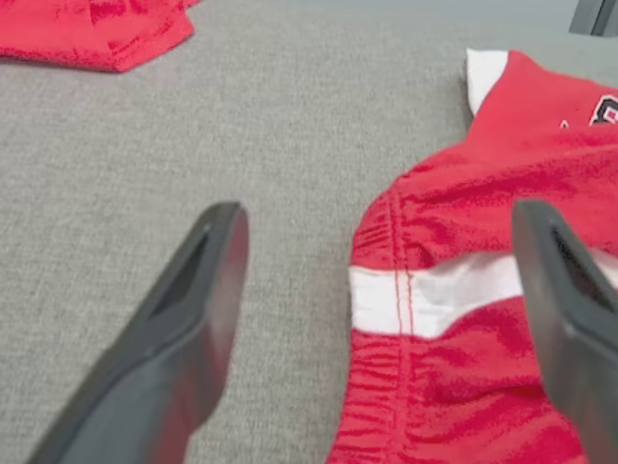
From the lens, the surface at (510, 152) is about 252 mm away.
The surface at (139, 146) sits 288 mm from the camera.
Comparing the surface at (255, 75) with the surface at (388, 168), the nearer to the camera is the surface at (388, 168).
The z-distance from the camera to the surface at (550, 360) is 84 mm.
